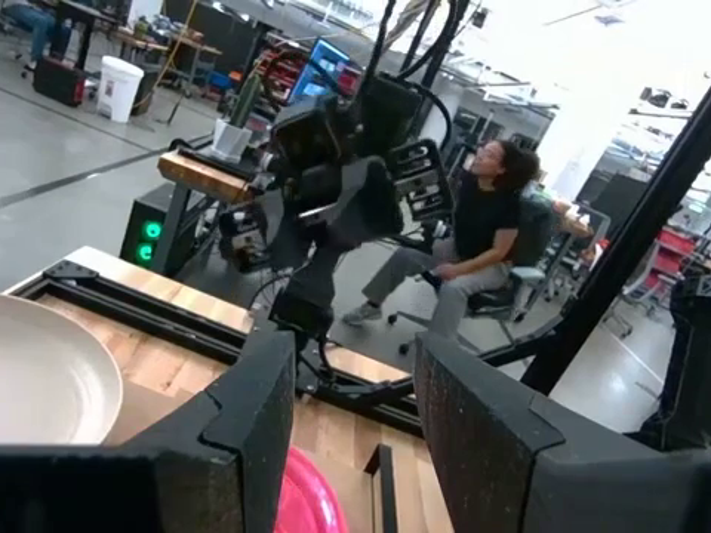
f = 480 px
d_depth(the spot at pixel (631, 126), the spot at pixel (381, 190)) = 453 centimetres.
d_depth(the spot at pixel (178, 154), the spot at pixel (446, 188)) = 137 centimetres.
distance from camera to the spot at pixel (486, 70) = 500 centimetres.
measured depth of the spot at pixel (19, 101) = 432 centimetres.
